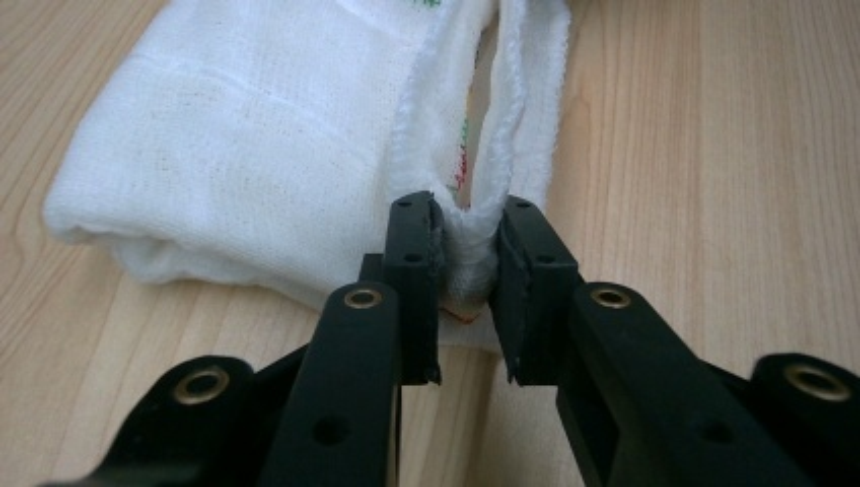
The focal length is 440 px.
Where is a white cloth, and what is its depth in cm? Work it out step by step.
Pixel: (276, 116)
Edge pixels: (74, 138), (550, 157)
Span in pixels = √((550 - 74)² + (157 - 138)²) = 476 px
Real span ≈ 12.6 cm
Distance = focal length · real span / span in pixels = 440 · 12.6 / 476 = 11.6 cm
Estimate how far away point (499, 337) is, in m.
0.092
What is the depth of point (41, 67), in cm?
16.5
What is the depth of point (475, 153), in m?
0.109
